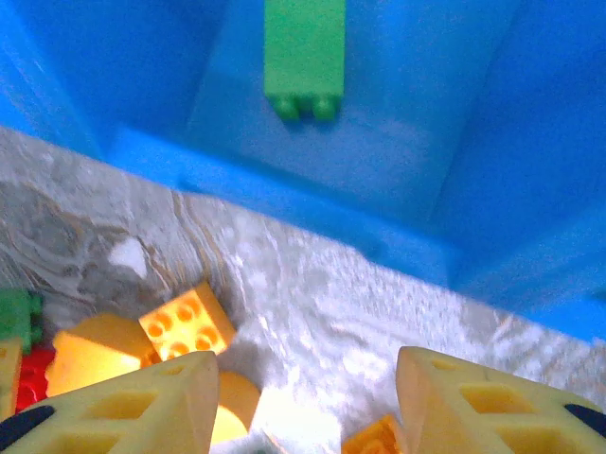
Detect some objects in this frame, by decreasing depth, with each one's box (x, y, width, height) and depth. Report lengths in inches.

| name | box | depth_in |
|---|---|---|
| green toy block | [0, 289, 42, 66] | 7.1 |
| yellow toy block | [211, 372, 49, 73] | 6.8 |
| yellow toy block | [139, 283, 96, 77] | 6.7 |
| yellow toy block | [45, 313, 115, 84] | 6.4 |
| blue plastic bin | [0, 0, 606, 339] | 6.2 |
| green toy block | [264, 0, 82, 120] | 5.6 |

